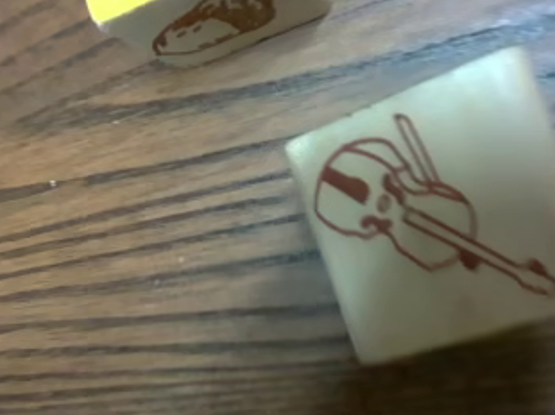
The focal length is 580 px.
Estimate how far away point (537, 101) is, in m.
0.06
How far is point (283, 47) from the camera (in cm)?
10.3
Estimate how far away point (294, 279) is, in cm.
10.5
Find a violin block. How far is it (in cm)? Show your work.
Location: (446, 211)
Endpoints: (405, 92), (490, 332)
Span in pixels = √((490 - 405)² + (332 - 92)²) = 255 px
Actual span ≈ 3.0 cm
Distance from the camera = focal length · actual span / span in pixels = 580 · 3.0 / 255 = 6.8 cm
